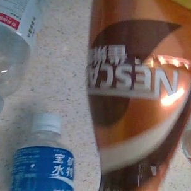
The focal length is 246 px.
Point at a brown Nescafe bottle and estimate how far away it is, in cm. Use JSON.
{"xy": [137, 101], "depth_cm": 10.4}
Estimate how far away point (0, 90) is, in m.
0.28
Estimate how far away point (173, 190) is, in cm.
43.1
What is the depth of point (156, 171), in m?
0.12
